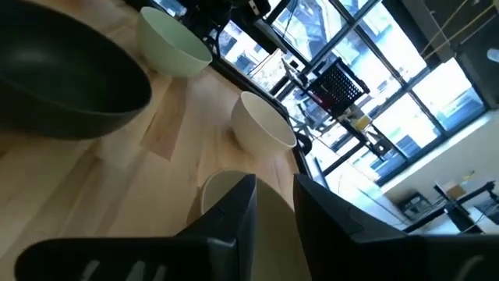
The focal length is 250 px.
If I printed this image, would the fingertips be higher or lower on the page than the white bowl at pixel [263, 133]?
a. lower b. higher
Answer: a
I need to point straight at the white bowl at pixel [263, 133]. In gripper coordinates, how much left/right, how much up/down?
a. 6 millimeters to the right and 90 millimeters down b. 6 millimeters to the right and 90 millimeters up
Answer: a
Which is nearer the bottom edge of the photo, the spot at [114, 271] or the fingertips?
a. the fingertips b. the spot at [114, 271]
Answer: b
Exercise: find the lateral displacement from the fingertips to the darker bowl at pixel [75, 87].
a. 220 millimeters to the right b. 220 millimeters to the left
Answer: b
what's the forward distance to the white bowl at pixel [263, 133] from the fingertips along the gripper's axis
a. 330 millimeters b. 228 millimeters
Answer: a
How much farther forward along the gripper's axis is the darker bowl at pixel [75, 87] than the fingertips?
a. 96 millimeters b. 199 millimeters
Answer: b
